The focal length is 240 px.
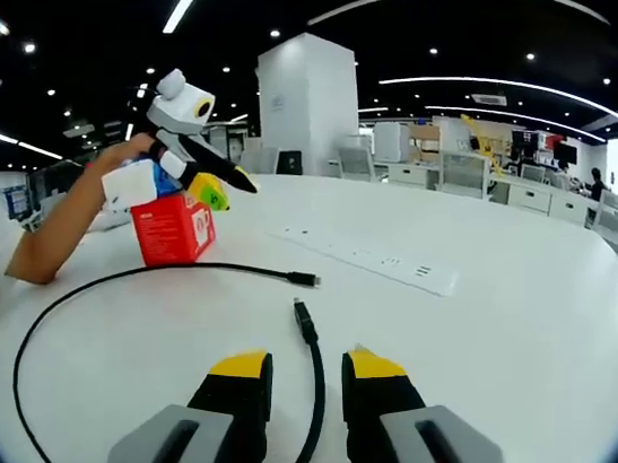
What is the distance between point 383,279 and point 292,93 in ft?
10.033

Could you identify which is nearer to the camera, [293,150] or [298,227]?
[298,227]

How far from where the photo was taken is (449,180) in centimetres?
173.9

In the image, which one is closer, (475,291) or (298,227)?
(475,291)

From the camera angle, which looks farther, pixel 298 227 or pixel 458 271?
pixel 298 227

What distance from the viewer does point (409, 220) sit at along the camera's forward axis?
0.422 metres

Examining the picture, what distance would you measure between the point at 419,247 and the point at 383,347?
0.644ft

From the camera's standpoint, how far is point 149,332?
0.523ft

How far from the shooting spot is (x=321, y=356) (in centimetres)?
14.6

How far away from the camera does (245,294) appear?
22.2cm

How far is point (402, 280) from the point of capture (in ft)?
0.755

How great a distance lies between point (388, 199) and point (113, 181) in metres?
0.593

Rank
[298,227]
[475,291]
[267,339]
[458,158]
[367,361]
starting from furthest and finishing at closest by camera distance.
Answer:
1. [458,158]
2. [298,227]
3. [475,291]
4. [267,339]
5. [367,361]

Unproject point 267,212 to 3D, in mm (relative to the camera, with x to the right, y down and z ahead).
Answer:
(-89, -40, 507)

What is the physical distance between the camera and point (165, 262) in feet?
0.919

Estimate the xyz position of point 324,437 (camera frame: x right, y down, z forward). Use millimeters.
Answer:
(9, 105, 88)

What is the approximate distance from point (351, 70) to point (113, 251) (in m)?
3.582

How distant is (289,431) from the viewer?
9.2 cm

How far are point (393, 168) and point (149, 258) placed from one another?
7.077 feet

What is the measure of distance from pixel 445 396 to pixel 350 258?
0.200 meters

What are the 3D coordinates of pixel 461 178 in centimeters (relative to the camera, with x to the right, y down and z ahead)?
(125.0, -43.6, 164.2)

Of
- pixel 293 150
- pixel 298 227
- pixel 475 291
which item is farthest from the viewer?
pixel 293 150

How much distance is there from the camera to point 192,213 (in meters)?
0.294
